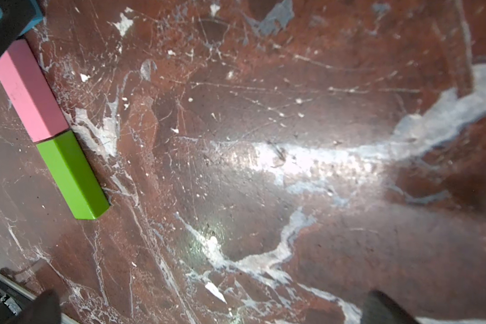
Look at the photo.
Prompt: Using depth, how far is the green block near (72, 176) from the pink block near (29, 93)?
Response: Just about 2.3 in.

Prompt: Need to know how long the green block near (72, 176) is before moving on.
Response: Probably 2.4 in.

